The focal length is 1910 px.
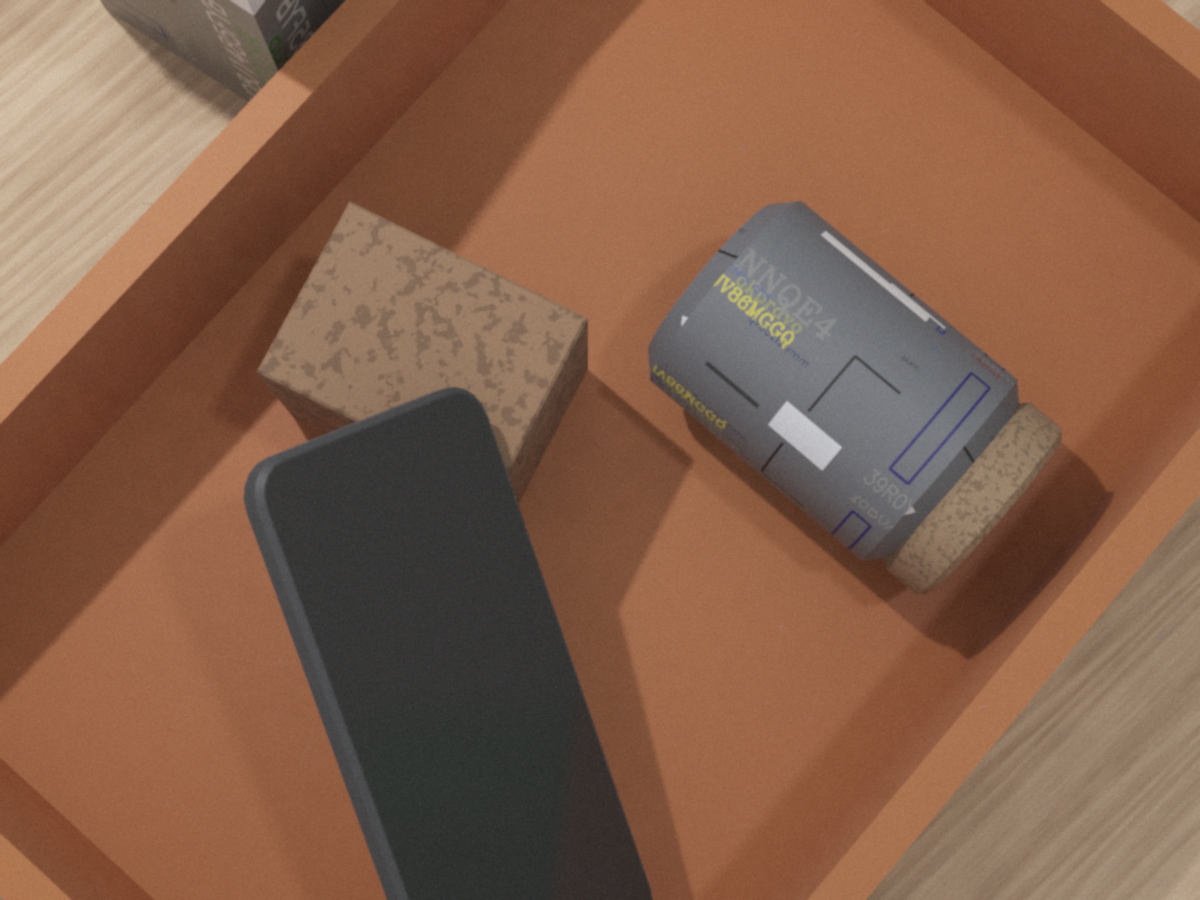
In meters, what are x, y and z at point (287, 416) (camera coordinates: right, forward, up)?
(-0.094, 0.574, 0.010)

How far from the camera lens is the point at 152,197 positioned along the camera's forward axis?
0.589 meters

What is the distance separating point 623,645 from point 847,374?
0.366 feet

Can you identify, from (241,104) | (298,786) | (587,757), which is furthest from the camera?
(241,104)

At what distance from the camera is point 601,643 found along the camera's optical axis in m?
0.563

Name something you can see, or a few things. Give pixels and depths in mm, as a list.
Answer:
- jar (850, 395): 509 mm

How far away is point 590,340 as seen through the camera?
57.9 centimetres

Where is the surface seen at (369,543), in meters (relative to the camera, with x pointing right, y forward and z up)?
(-0.056, 0.466, -0.023)

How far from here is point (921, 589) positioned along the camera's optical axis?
0.527 m

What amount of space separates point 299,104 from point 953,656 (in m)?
0.246

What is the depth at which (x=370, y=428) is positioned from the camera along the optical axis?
0.471 meters

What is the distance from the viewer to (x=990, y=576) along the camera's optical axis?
56.7cm

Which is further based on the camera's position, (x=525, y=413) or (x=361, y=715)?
(x=525, y=413)

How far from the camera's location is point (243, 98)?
1.946 feet

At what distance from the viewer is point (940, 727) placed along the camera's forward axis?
0.504 meters

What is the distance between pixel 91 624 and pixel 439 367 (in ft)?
0.460

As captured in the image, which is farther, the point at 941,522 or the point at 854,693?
the point at 854,693

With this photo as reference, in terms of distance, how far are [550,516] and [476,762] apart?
109mm
